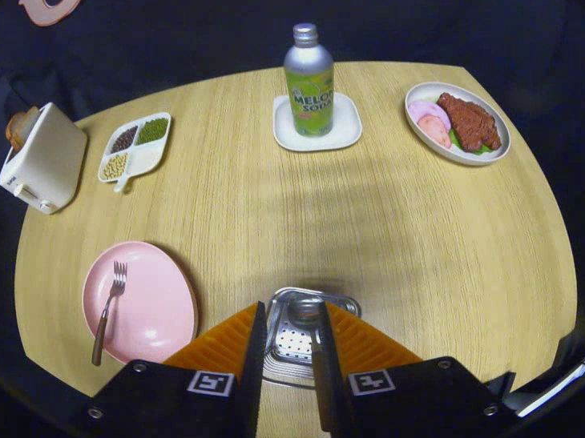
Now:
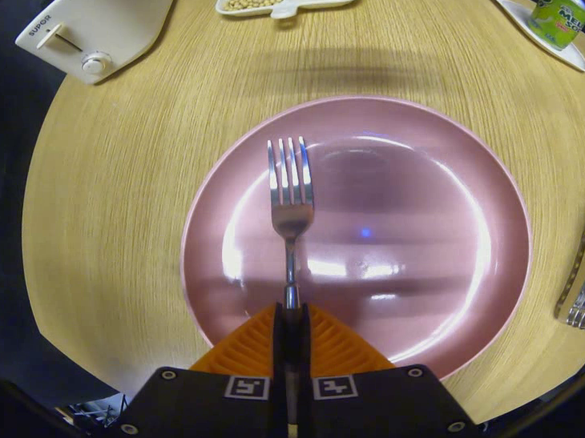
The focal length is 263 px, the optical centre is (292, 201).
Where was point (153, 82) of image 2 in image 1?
[75, 223]
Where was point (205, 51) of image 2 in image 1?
[95, 207]
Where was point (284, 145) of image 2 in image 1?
[112, 263]
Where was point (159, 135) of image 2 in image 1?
[79, 254]
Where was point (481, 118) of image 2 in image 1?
[200, 237]
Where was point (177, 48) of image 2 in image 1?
[85, 202]
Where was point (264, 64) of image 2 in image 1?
[115, 219]
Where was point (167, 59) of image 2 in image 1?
[80, 209]
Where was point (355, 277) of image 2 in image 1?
[139, 317]
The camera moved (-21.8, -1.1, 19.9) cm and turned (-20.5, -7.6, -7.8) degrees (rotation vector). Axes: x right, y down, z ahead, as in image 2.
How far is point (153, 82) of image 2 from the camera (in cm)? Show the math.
Match in image 1: (75, 223)
Lens distortion: too large to triangulate
Estimated depth ≈ 21.1 cm
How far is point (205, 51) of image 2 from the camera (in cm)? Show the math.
Match in image 1: (95, 207)
Lens distortion: too large to triangulate
Estimated depth ≈ 20.4 cm
